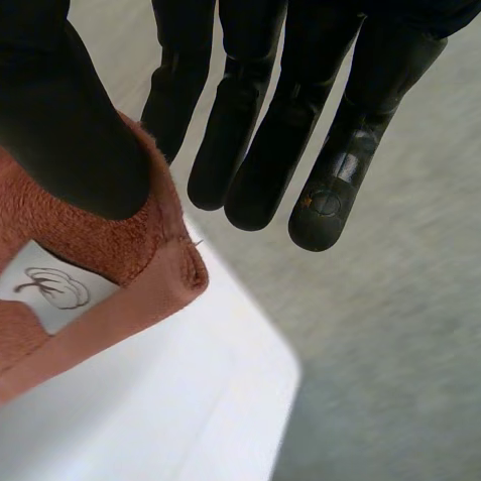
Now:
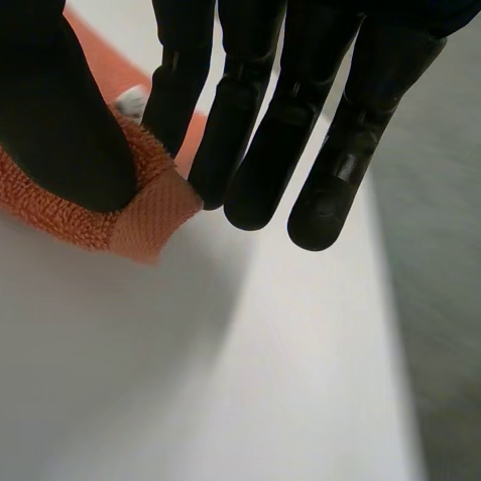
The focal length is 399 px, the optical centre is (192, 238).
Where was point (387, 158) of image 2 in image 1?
[310, 367]
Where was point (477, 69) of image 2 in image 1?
[374, 328]
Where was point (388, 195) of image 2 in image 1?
[309, 392]
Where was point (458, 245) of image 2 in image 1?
[357, 445]
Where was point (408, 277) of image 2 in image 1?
[319, 459]
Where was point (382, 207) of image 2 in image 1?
[304, 400]
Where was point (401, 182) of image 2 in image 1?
[319, 386]
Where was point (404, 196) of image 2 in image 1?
[321, 397]
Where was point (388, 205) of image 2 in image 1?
[309, 400]
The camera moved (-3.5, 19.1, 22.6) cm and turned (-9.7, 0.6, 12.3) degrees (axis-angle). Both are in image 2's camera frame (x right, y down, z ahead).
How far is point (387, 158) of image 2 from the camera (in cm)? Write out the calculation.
In image 1: (310, 367)
Lens distortion: small
With the camera's turn undone = (310, 367) rotated by (9.7, -0.6, -12.3) degrees = (318, 270)
Parallax in y = 270 − 158 = 112 px
Pixels from centre = 270 − 238 = 32 px
Depth = (focal length × move down − pixels from centre × move ahead) / parallax = (399 × 19.1 − 32 × 22.6) / 112 = (7620.9 − 723.2) / 112 = 6897.7 / 112 = 61.6 cm
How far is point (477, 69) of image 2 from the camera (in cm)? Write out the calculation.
In image 1: (374, 328)
Lens distortion: small
With the camera's turn undone = (374, 328) rotated by (9.7, -0.6, -12.3) degrees = (374, 220)
Parallax in y = 220 − 69 = 151 px
Pixels from centre = 220 − 238 = -18 px
Depth = (focal length × move down − pixels from centre × move ahead) / parallax = (399 × 19.1 − (-18) × 22.6) / 151 = (7620.9 − (-406.8)) / 151 = 8027.7 / 151 = 53.2 cm
